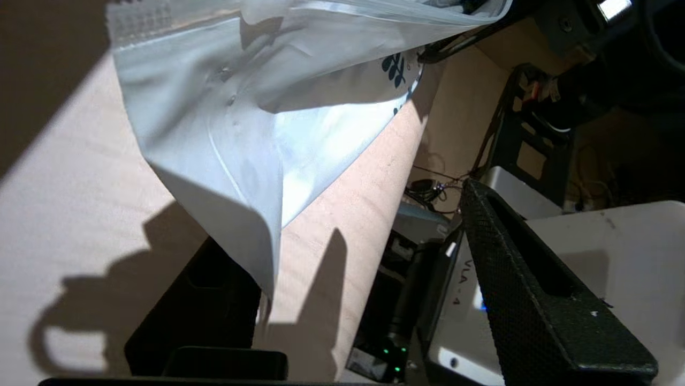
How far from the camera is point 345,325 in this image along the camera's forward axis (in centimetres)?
22.4

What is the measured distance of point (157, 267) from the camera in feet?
0.594

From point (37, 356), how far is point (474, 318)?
1.225ft

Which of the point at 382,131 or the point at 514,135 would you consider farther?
the point at 514,135

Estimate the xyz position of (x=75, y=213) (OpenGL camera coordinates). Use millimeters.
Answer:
(-131, -8, -170)

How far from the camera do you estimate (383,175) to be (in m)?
0.255

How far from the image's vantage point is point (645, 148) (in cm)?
168.3

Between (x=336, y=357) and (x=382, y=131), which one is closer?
(x=336, y=357)

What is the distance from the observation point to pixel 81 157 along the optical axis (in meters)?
0.175

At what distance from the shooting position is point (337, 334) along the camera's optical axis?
219 millimetres

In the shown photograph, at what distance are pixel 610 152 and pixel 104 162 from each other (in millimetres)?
2217

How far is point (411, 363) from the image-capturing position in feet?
1.428

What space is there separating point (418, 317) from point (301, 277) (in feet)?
1.072

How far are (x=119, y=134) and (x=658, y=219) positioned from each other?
376mm

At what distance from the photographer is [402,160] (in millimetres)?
267

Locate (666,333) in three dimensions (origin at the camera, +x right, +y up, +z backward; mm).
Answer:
(214, -90, -229)

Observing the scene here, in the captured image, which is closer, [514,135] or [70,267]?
[70,267]
